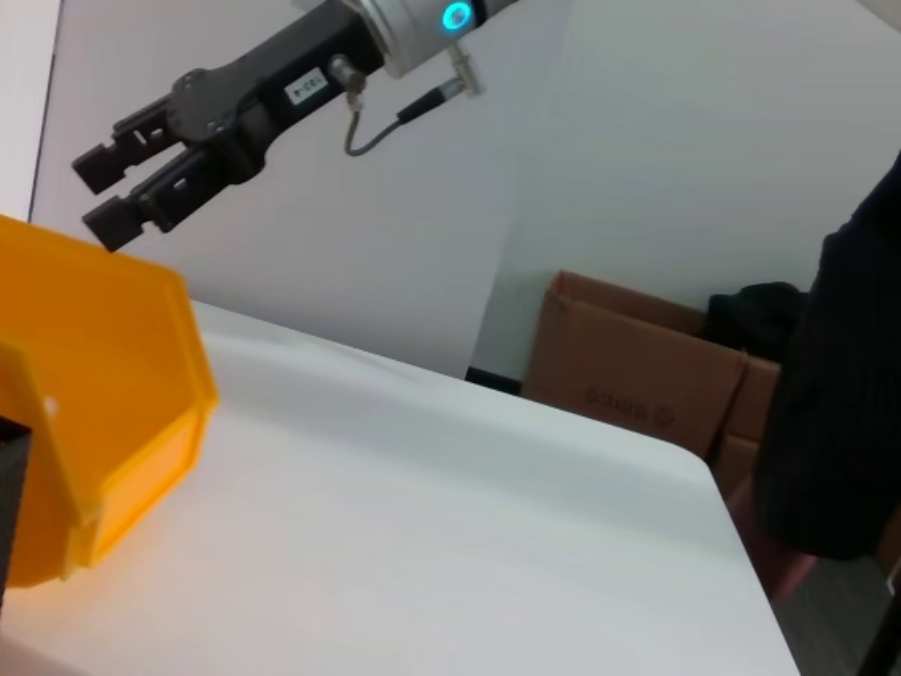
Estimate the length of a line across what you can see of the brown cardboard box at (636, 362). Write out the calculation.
Actual span ≈ 56.2 cm
Endpoints: (539, 330), (734, 395)
Apparent span = sqrt((734 - 539)^2 + (395 - 330)^2) = 206 px
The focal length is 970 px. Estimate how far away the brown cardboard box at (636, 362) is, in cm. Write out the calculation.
Distance = focal length * actual span / apparent span = 970 * 56.2 / 206 = 264.6 cm
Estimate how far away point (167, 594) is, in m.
0.441
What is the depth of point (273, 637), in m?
0.432
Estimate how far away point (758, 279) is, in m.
3.040
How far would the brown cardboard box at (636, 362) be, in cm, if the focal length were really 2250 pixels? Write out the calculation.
Distance = focal length * actual span / apparent span = 2250 * 56.2 / 206 = 613.8 cm
